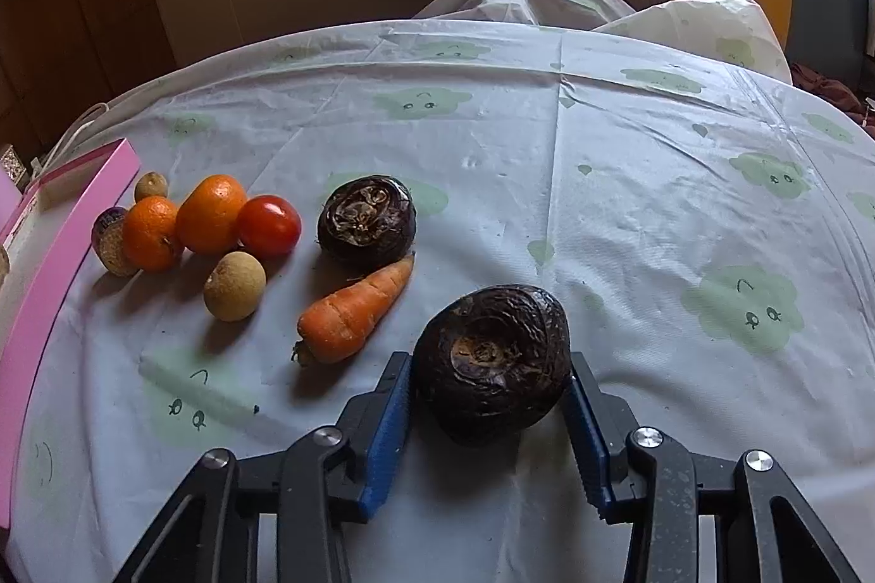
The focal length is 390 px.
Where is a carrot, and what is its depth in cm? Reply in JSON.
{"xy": [336, 326], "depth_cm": 11.7}
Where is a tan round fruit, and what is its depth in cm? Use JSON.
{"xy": [235, 289], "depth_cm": 12.5}
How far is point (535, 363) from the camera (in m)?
0.10
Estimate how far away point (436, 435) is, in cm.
10.9
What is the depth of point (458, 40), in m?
0.31
